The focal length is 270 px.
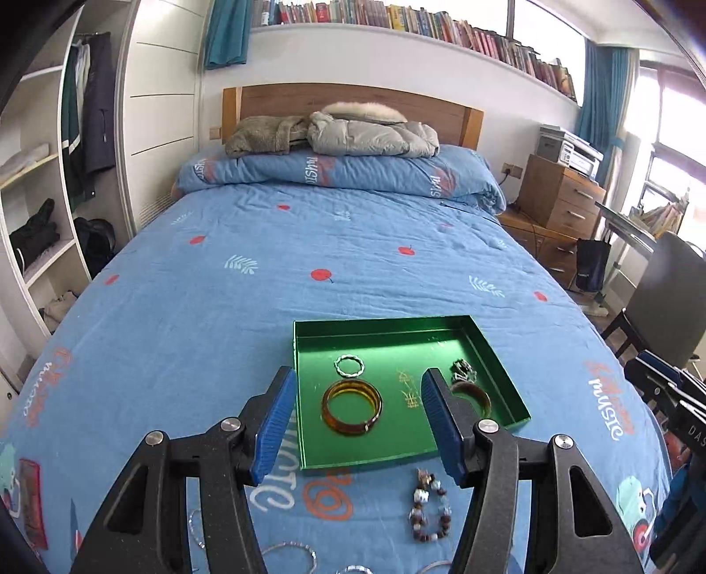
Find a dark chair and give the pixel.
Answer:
(662,300)

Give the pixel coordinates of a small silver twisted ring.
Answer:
(349, 366)

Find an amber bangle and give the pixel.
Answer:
[351,408]

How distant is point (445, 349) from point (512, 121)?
1769 millimetres

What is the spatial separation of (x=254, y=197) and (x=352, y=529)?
1.02 meters

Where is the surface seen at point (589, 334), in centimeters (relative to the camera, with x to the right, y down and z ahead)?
(59.4, 8.6, 50.8)

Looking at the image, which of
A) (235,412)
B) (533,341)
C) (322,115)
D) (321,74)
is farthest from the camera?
(321,74)

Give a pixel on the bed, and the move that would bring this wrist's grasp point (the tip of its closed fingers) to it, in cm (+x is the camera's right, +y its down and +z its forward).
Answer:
(264, 274), offset (-19.4, -8.9, 40.4)

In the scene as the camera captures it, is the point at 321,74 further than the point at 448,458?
Yes

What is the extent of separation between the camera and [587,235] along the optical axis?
1375mm

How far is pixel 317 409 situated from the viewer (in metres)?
0.32

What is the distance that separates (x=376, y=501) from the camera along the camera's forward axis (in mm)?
233

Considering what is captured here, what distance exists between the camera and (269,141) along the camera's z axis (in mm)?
962

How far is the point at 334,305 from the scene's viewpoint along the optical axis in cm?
48.3

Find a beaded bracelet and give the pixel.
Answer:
[430, 507]

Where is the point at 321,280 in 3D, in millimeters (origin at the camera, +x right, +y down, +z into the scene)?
(-74, -40, 540)

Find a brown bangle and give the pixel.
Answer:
(478, 394)

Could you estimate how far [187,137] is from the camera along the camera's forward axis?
119.9cm

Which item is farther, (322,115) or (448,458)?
(322,115)

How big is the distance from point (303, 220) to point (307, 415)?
613 millimetres

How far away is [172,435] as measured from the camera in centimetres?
25.0

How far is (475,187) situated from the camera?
3.657 ft

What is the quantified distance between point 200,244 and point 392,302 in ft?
1.69
